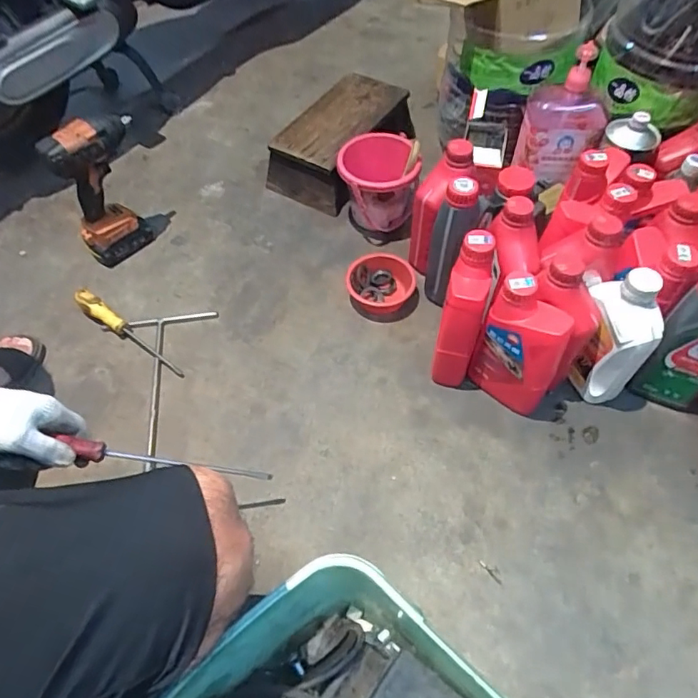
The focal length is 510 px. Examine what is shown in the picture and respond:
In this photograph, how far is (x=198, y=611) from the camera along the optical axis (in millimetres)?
346

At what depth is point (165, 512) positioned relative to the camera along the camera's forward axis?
1.192 feet

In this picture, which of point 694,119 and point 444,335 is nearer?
point 444,335

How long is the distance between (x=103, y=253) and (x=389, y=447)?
2.122ft

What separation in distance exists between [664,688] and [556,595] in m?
0.14

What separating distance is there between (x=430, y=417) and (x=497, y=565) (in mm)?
227

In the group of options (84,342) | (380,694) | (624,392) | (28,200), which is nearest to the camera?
(380,694)

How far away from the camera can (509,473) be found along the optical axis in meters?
0.73

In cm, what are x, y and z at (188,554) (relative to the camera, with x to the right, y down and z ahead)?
(-10.9, 13.9, 34.6)

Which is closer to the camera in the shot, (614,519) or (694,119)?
(614,519)

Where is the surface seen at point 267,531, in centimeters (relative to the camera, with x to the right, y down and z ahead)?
(-11.1, 24.8, 69.5)

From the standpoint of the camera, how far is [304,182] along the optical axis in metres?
1.03

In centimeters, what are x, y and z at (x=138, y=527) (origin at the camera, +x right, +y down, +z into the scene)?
(-14.7, 12.4, 35.5)

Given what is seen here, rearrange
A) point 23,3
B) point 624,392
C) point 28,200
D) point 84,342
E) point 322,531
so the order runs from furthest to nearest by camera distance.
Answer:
1. point 28,200
2. point 23,3
3. point 84,342
4. point 624,392
5. point 322,531

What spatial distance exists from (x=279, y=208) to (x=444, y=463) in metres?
0.63

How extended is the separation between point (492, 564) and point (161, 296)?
0.70 meters

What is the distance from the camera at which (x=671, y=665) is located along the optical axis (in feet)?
1.94

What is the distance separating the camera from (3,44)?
0.90 meters

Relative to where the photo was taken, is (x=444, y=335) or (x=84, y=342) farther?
(x=84, y=342)

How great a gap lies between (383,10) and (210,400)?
1.27m

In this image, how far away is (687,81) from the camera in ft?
2.77

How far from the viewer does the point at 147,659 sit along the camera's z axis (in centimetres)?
33.2

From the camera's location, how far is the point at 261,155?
3.775 ft
